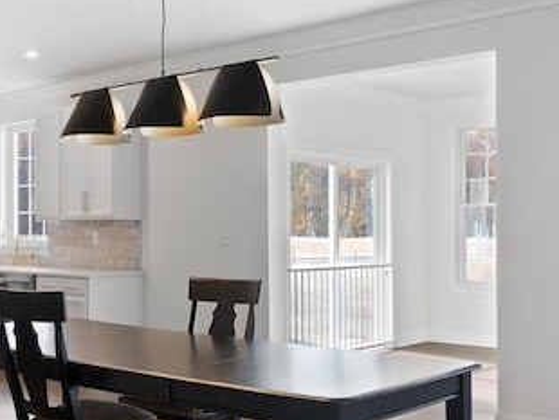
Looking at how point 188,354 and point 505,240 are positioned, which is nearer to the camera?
point 188,354

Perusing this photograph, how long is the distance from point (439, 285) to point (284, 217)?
304cm

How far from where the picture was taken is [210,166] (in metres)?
6.68

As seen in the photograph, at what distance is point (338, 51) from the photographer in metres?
5.93

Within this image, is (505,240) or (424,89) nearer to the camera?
(505,240)

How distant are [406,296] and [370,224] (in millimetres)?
893

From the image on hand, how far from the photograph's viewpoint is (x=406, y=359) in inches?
125

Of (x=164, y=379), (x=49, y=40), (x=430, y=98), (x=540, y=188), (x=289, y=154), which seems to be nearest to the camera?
(x=164, y=379)

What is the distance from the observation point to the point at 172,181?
6890 mm

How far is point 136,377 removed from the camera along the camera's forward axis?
293 cm

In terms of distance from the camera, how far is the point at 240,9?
214 inches

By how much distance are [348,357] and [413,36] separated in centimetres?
295

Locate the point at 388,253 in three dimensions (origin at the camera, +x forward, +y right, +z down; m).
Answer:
(8.58, 1.08, 0.44)

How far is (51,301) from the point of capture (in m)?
3.09

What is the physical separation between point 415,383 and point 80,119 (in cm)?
189

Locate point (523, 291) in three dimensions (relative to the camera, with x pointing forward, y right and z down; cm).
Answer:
(507, 141, 48)

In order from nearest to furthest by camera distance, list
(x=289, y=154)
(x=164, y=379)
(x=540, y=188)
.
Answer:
(x=164, y=379), (x=540, y=188), (x=289, y=154)

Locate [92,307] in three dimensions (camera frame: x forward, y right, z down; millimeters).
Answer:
(6647, -1518, 794)

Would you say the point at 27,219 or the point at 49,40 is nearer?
the point at 49,40

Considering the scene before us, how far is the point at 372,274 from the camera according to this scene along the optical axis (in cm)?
836

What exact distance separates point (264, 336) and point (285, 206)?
1.04 metres

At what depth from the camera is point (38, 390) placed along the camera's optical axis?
318 cm

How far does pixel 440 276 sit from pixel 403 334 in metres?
0.78
